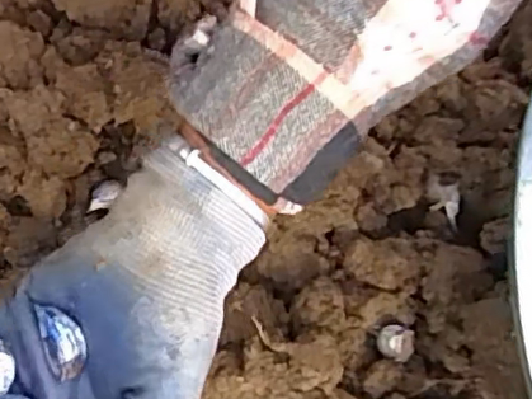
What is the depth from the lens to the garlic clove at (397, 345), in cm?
40.2
